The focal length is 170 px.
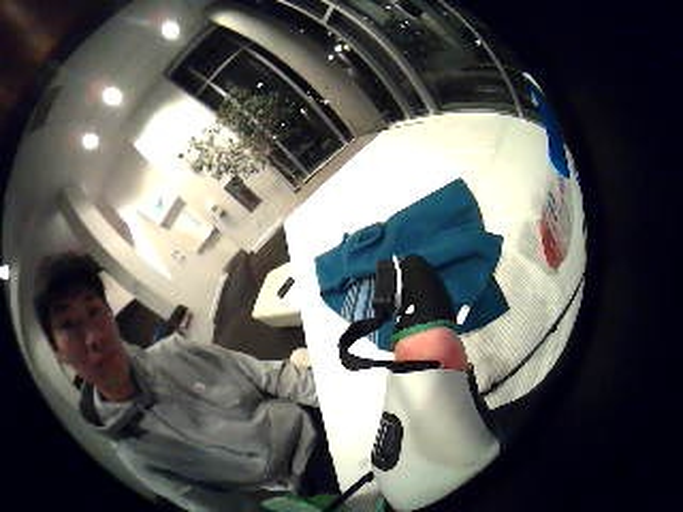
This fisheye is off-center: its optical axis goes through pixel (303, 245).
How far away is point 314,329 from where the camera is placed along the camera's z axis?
1.123 feet

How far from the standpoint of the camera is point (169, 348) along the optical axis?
1.032 ft

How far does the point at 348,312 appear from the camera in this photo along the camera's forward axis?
0.963ft

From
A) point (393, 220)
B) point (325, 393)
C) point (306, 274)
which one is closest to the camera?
point (325, 393)

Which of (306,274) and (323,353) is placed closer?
(323,353)

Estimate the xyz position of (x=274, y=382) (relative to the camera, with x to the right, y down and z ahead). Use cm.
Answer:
(-8.1, 39.1, 37.2)

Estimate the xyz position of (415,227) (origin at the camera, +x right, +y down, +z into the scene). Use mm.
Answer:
(201, -31, 261)

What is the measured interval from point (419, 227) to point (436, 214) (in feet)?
0.129

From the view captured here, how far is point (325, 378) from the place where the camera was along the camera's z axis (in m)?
0.244

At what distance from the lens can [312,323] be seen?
358 mm

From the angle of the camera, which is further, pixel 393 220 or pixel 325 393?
pixel 393 220

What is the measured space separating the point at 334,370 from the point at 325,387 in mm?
36

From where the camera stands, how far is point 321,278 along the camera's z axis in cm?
38.4

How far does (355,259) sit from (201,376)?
18.53 inches

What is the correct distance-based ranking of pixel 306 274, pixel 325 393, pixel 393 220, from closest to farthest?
pixel 325 393 < pixel 393 220 < pixel 306 274

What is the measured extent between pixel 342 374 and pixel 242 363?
312mm

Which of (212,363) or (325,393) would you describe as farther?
(212,363)

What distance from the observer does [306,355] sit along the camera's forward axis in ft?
2.147

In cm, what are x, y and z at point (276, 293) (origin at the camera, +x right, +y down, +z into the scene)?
(-18.6, 34.3, 112.1)

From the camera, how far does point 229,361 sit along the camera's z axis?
0.376 meters

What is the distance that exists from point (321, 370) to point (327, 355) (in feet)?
0.104

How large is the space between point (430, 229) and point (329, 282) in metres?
0.228

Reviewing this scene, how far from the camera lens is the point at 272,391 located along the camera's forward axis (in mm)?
363
